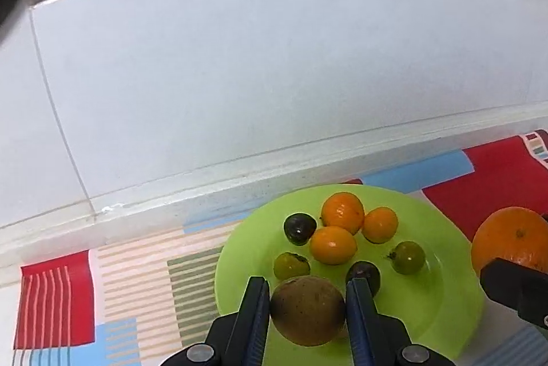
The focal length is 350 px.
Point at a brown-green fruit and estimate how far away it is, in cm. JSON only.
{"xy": [306, 307], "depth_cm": 11.5}
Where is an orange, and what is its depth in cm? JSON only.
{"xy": [516, 235], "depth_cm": 12.6}
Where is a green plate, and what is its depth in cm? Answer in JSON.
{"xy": [440, 302], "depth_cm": 25.7}
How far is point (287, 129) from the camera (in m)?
0.333
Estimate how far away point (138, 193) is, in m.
0.306
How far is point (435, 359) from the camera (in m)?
0.074
